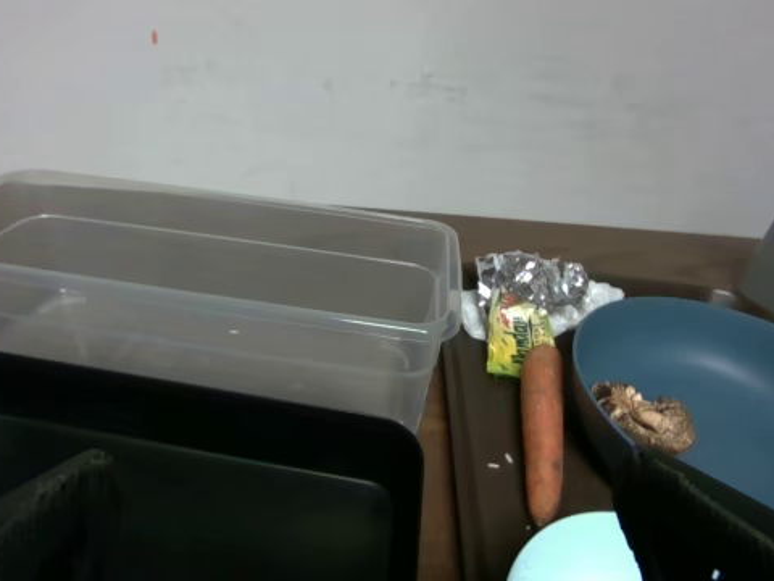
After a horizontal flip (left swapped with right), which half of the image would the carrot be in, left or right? Left.
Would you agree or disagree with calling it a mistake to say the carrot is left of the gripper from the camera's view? Agree.
